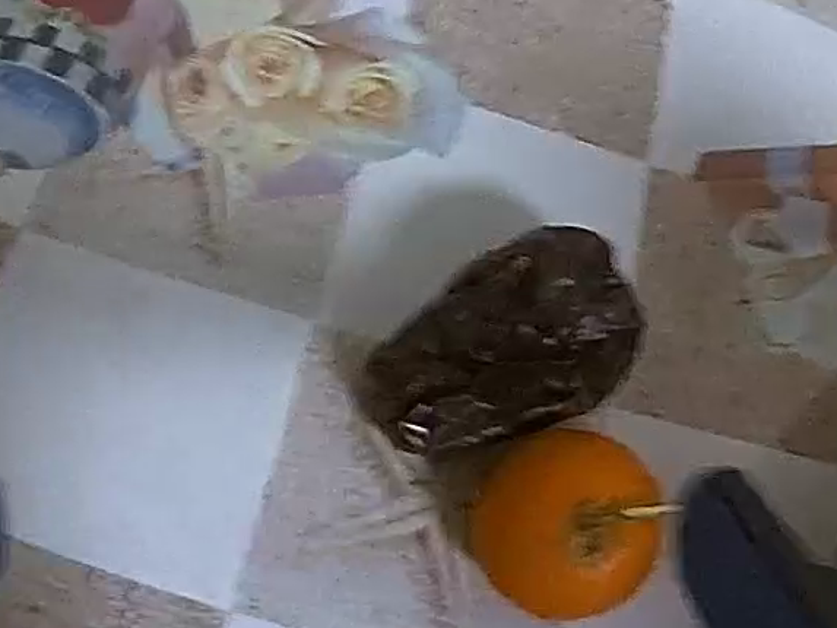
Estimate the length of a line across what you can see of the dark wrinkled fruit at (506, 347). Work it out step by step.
Actual span ≈ 5.4 cm
Opposite edges: (371, 415), (629, 286)
Span in pixels = sqrt((629 - 371)^2 + (415 - 286)^2) = 288 px
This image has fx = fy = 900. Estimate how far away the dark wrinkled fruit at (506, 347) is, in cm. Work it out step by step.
Distance from the camera = focal length * actual span / span in pixels = 900 * 5.4 / 288 = 16.9 cm
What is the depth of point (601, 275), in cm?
16.5
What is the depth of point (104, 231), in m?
0.189
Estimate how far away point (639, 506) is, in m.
0.144
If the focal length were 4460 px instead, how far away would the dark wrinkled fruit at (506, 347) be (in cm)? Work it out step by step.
Distance from the camera = focal length * actual span / span in pixels = 4460 * 5.4 / 288 = 83.6 cm
